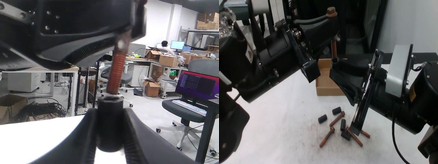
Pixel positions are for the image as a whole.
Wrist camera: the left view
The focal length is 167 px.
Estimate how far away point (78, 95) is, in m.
2.152
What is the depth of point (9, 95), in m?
2.134
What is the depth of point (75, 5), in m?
0.125
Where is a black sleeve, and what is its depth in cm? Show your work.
Pixel: (109, 114)
Opposite edges: (110, 94), (110, 152)
Size in pixels = 152 − 94 = 58 px
Actual size ≈ 3.7 cm
Distance from the camera = focal length × actual size / size in pixels = 167 × 3.7 / 58 = 10.7 cm
